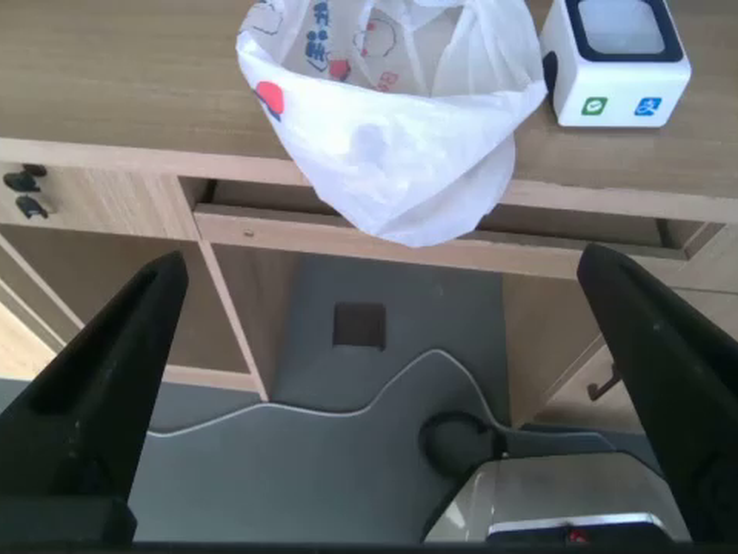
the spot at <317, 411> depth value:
101.9 cm
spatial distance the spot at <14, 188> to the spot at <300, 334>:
70.9 cm
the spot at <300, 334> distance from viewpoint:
111.0 cm
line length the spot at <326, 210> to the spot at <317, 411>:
60.3 cm
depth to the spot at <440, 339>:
112.1 cm
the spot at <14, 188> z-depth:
46.0 cm
